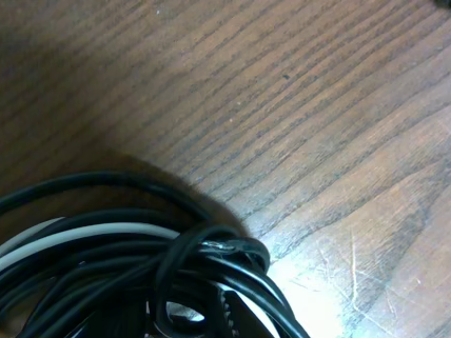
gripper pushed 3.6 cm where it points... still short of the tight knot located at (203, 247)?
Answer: No
